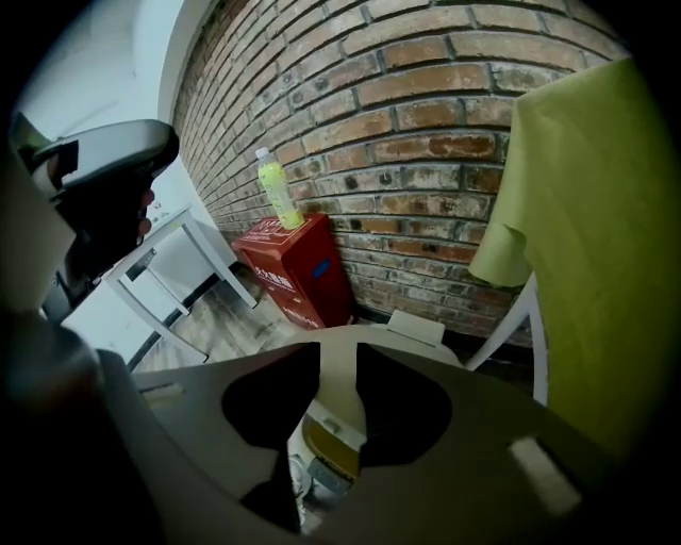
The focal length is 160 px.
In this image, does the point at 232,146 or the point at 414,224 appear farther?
the point at 232,146

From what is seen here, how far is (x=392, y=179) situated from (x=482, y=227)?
0.21 metres

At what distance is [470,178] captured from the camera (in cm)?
22.1

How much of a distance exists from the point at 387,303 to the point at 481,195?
47.1cm

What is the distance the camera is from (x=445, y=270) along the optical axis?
373 mm

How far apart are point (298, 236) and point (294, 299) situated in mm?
245

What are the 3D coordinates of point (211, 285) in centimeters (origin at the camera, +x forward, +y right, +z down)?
(141.7, -137.1, 20.9)

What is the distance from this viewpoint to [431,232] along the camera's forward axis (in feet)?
1.10

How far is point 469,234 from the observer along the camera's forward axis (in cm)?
28.4

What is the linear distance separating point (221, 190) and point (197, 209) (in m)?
0.69

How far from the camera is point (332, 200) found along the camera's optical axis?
427 millimetres

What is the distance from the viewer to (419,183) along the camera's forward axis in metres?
0.28

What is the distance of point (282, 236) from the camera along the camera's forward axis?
0.42 meters

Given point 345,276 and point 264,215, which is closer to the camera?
point 345,276

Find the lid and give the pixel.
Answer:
(337, 399)

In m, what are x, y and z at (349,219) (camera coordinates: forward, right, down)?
(0.439, 0.023, -0.129)

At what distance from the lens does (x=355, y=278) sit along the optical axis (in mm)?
603

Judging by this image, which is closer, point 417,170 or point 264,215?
point 417,170
